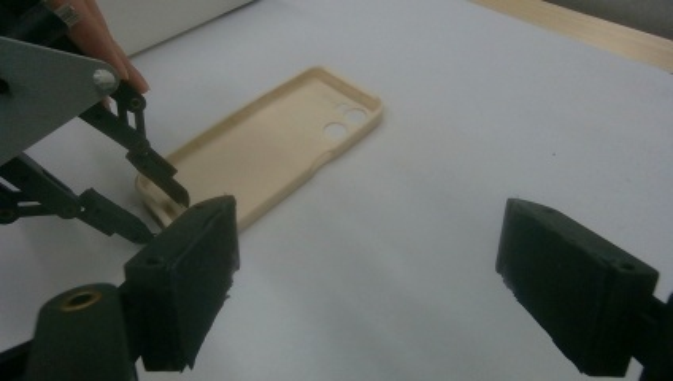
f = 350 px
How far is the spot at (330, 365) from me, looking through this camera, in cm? Roughly 16.1 cm.
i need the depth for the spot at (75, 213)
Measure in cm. Roughly 17.2 cm.
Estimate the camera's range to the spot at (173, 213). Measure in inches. Roughly 8.4 in.
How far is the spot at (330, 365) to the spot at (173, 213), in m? Roughly 0.130 m.
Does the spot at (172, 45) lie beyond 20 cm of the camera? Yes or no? Yes.
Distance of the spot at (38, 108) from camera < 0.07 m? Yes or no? No.
